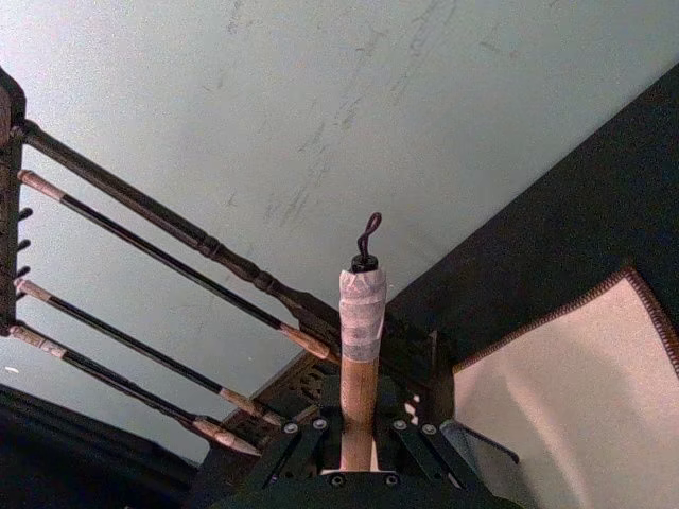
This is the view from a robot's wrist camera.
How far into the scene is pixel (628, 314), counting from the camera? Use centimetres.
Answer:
21.5 cm
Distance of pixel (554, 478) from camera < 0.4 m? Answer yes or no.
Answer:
yes
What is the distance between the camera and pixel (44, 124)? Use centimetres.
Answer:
44.2 cm
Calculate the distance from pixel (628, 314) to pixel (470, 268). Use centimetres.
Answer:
16.8 cm
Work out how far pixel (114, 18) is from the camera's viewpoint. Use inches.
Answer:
13.9 in
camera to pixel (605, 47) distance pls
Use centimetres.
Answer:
29.5 cm
